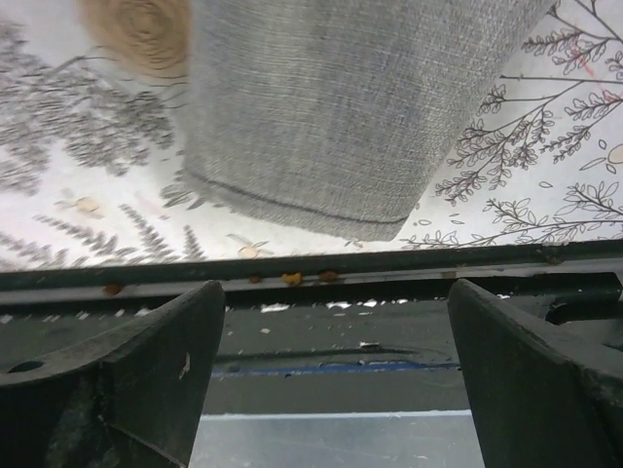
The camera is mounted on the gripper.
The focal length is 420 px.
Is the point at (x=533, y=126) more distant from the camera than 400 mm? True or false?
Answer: False.
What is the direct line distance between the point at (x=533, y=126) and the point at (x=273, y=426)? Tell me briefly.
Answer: The real-world distance between the point at (x=533, y=126) and the point at (x=273, y=426) is approximately 278 mm.
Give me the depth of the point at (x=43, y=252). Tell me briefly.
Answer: Relative to the camera, the point at (x=43, y=252) sits at a depth of 214 mm.
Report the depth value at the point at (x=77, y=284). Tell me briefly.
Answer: From the viewpoint of this photo, the point at (x=77, y=284) is 237 mm away.
